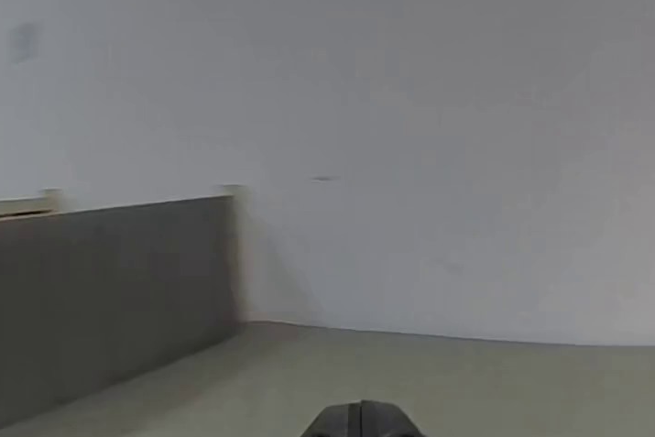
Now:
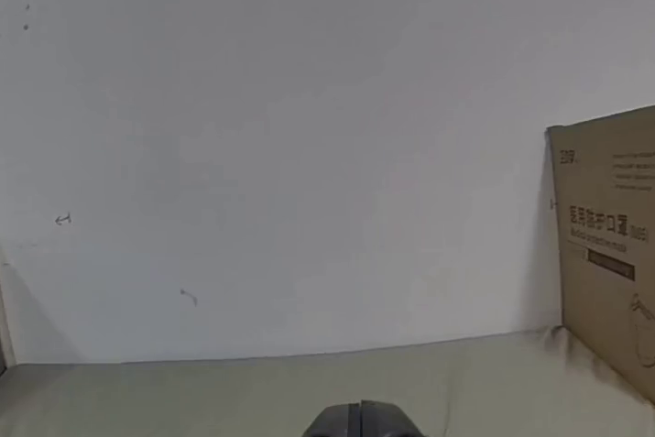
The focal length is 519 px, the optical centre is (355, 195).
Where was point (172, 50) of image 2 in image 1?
[449, 12]
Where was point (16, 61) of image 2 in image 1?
[275, 16]
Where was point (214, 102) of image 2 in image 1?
[495, 68]
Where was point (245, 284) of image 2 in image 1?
[512, 263]
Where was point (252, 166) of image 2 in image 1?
[532, 139]
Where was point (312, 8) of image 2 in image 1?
out of view
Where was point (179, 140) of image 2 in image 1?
[454, 106]
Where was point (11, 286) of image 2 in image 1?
[255, 241]
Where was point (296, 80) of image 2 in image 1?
[583, 51]
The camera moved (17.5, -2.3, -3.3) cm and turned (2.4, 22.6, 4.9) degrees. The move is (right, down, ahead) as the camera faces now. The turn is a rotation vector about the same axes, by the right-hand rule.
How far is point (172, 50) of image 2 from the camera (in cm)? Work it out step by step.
Same point in image 1: (449, 12)
Lens distortion: too large to triangulate
Estimated depth ≈ 122.6 cm
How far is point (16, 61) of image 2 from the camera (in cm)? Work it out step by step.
Same point in image 1: (275, 16)
Lens distortion: too large to triangulate
Estimated depth ≈ 122.8 cm
